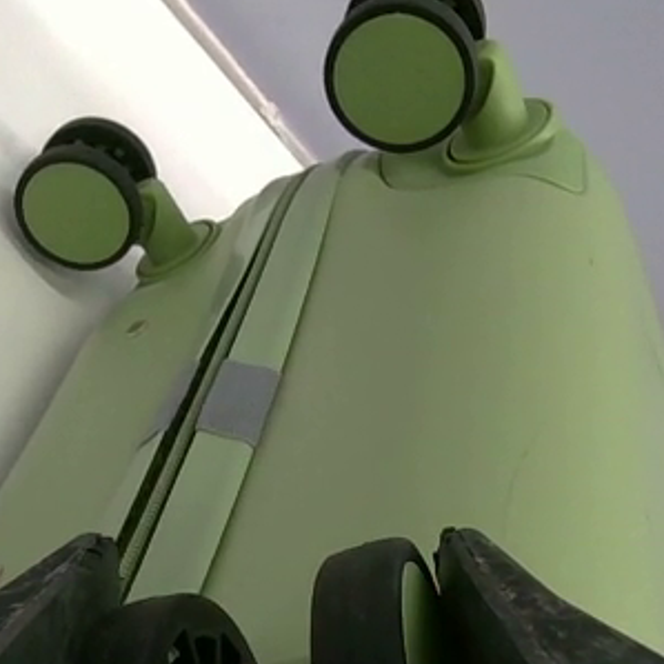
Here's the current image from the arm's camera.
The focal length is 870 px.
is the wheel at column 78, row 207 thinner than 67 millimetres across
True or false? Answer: true
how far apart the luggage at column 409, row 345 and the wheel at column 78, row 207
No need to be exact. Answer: 188 millimetres or so.
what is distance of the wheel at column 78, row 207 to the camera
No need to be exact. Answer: 371 millimetres or so.
